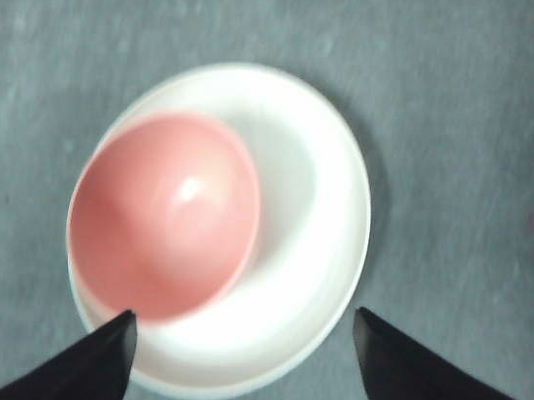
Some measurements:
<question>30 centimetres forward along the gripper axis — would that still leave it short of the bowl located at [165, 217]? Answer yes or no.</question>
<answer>No.</answer>
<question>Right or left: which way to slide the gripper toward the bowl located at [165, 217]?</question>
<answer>Left.</answer>
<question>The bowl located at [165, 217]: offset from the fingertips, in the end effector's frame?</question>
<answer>Left: 5.5 centimetres, then down: 3.7 centimetres, then forward: 18.0 centimetres.</answer>
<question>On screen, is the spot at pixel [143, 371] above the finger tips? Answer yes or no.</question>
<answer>No.</answer>
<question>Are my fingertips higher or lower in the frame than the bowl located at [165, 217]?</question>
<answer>Lower.</answer>
